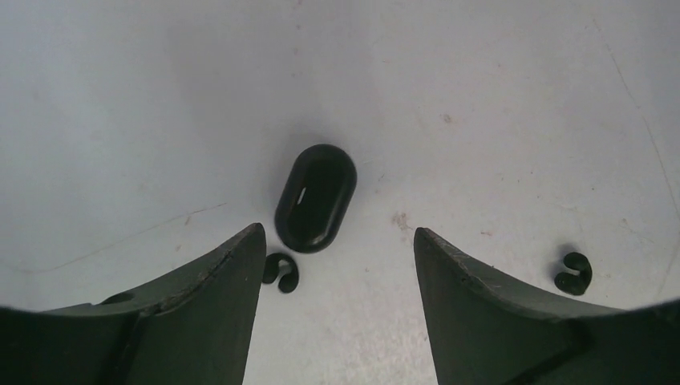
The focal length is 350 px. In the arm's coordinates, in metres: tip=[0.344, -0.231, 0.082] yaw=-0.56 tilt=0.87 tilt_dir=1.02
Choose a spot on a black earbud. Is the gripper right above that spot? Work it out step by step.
Black earbud: at (279, 262)
Going straight down, the gripper lands at: (338, 221)
Gap right in the picture ≈ -0.038 m
Gap up in the picture ≈ -0.028 m
Picture right, in the arm's axes = (cos(yaw), sin(yaw)) = (cos(-0.56), sin(-0.56)) = (0.847, -0.531)
Picture up, in the arm's axes = (-sin(yaw), cos(yaw)) = (0.531, 0.847)
Move = gap right × picture right + gap up × picture up = -0.038 × (0.847, -0.531) + (-0.028) × (0.531, 0.847) = (-0.047, -0.004) m
Target = tip + move = (0.344, -0.231) + (-0.047, -0.004) = (0.297, -0.235) m
Distance to move = √((-0.047)² + (-0.004)²) = 0.047 m
Lined up (within 0.02 m)? 0.047 ≥ 0.02, so no
